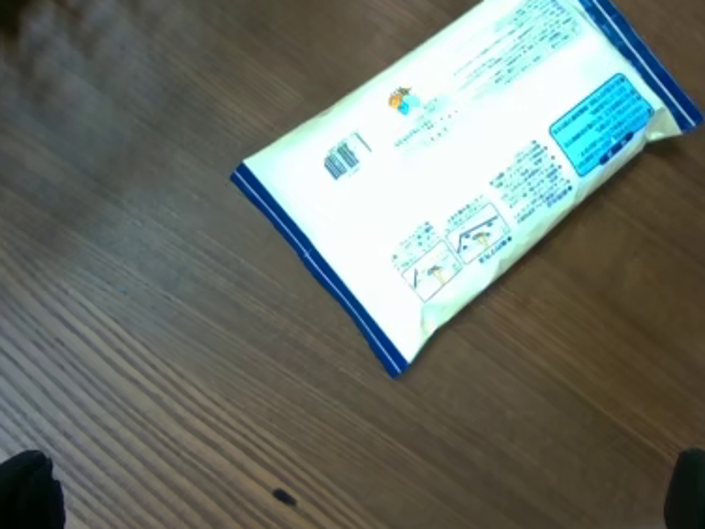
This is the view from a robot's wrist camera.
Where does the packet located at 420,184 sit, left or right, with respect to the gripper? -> right
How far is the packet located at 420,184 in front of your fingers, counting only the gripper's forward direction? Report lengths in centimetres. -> 24.2
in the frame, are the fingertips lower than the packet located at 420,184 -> yes
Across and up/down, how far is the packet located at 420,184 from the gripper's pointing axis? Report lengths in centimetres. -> right: 3.1, down: 3.0
